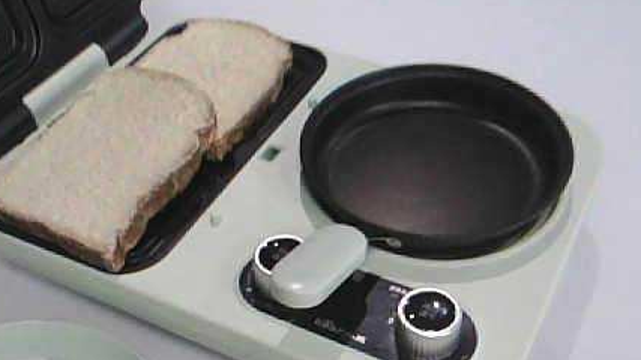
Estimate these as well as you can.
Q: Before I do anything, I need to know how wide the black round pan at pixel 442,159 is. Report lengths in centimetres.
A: 15.9
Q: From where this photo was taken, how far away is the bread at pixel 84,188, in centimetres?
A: 43.0
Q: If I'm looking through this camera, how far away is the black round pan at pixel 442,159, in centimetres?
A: 47.3
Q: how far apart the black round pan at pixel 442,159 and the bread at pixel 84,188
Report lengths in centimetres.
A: 22.1
